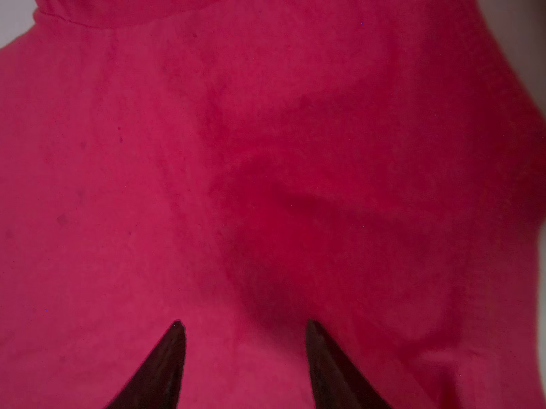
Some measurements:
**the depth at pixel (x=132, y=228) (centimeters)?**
13.3 centimeters.

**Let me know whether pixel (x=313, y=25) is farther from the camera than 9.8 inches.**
no

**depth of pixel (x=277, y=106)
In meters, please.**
I'd estimate 0.128 meters.

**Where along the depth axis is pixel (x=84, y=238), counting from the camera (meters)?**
Estimated at 0.136 meters.

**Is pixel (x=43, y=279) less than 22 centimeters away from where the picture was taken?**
yes

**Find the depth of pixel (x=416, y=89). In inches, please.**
Close to 4.8 inches.

